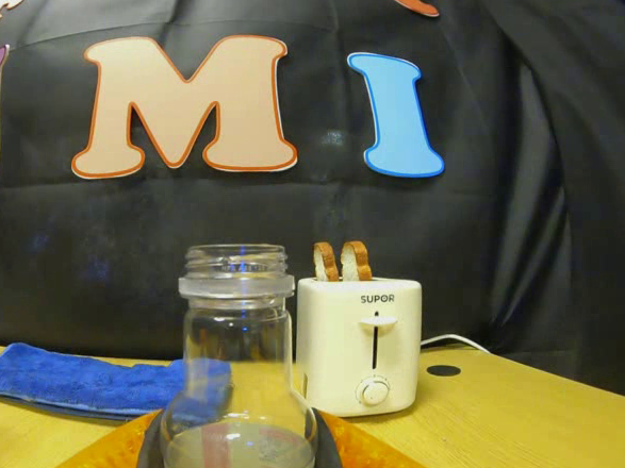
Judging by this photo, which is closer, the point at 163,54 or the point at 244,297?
the point at 244,297

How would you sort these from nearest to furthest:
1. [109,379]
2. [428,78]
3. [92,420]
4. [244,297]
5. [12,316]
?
[244,297], [92,420], [109,379], [12,316], [428,78]

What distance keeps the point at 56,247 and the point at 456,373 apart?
80.5 cm

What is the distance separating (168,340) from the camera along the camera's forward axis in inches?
22.58

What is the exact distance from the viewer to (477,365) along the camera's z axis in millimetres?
571

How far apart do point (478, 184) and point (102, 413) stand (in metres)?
0.88

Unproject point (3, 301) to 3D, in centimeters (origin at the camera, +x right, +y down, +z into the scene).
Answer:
(-63.4, 14.3, 47.1)

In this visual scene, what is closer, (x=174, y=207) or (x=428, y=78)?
(x=174, y=207)

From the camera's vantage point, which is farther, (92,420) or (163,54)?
(163,54)

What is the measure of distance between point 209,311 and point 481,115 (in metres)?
0.92

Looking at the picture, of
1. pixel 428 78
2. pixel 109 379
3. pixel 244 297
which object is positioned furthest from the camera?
pixel 428 78

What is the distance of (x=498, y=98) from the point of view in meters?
0.80

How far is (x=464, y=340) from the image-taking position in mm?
697

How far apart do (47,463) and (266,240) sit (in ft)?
1.74

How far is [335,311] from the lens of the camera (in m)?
0.40

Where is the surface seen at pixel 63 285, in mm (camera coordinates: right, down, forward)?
(-477, 104, 516)

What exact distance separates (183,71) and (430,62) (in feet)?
2.03

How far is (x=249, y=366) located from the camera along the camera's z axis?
0.363ft

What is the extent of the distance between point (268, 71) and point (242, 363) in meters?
0.70

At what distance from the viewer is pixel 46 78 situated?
0.49 metres

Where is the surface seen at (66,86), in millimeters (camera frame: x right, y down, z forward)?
(-499, -390, 525)

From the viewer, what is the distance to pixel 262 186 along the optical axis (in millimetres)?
626

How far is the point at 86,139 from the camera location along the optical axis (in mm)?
536
